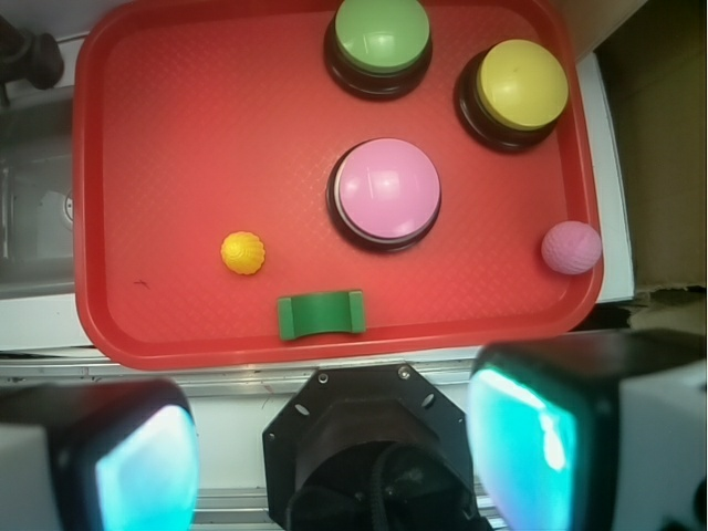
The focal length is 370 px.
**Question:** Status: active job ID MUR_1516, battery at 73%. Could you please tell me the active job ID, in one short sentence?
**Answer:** The active job ID is MUR_1516.

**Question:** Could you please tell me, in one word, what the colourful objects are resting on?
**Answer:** Tray

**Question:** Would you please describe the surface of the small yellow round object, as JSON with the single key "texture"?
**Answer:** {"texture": "bumpy"}

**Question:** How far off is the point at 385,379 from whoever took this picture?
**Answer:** 26.6 centimetres

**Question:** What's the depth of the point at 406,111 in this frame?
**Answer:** 29.4 centimetres

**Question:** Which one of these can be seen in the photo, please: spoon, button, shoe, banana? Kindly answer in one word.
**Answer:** Button

